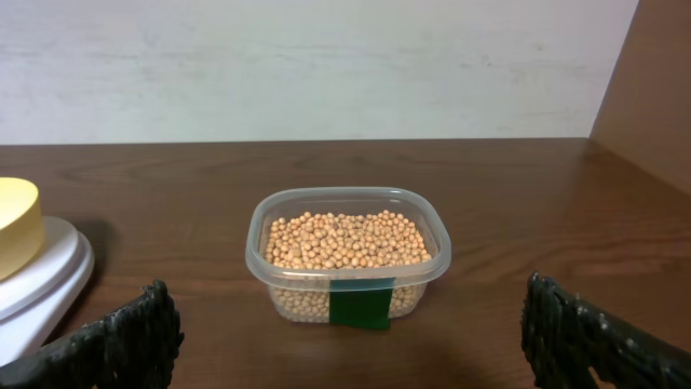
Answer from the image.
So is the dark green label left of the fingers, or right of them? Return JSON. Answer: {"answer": "right"}
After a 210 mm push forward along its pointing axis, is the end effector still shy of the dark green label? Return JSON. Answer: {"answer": false}
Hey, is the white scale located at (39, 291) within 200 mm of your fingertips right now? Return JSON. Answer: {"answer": false}
